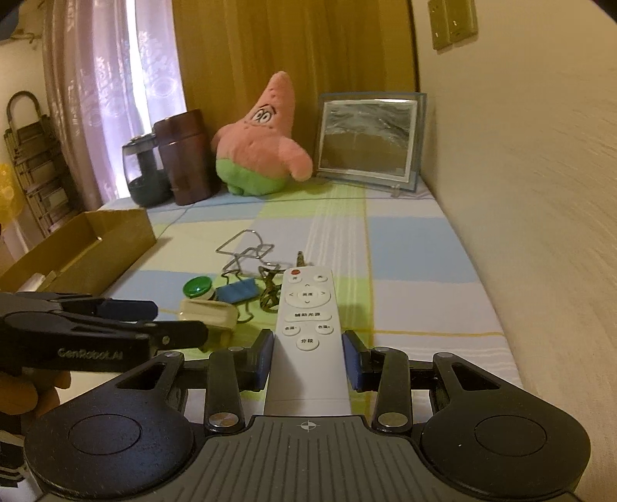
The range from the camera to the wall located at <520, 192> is eighteen centimetres.
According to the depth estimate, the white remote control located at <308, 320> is fifteen centimetres from the camera.
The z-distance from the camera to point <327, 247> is thirty-five centimetres.
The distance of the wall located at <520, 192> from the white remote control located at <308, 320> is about nineteen centimetres.
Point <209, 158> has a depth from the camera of fifty-six centimetres.
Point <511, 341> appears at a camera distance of nineteen centimetres.
